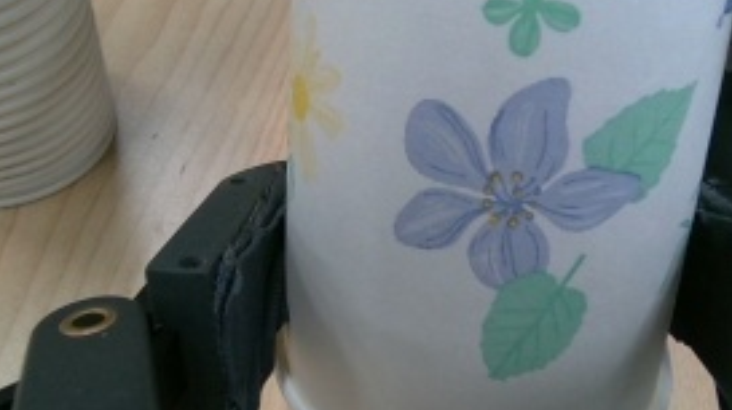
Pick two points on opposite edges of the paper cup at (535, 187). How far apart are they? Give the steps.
Actual size ~ 5.3 cm
Endpoints: (291, 180), (696, 192)
Size in the image = sqrt((696 - 291)**2 + (192 - 180)**2) = 405 px
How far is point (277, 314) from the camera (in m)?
0.09
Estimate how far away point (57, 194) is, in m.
0.19
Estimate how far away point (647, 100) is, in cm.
6.5
